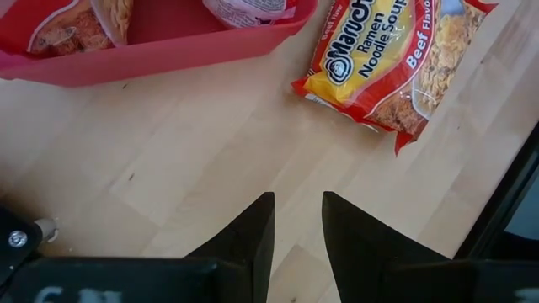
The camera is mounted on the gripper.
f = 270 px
Question: Is the target, the loose red beef packet at pixel <398, 63>, left or right of where the fingers are?
Answer: Right

Question: vertical distance from gripper axis to the loose red beef packet at pixel <398, 63> (tool frame) in centimetres?
Answer: 5.0 cm up

Question: Forward gap along the gripper's axis between gripper tips and the loose red beef packet at pixel <398, 63> in centimetres?
Answer: 10.8 cm

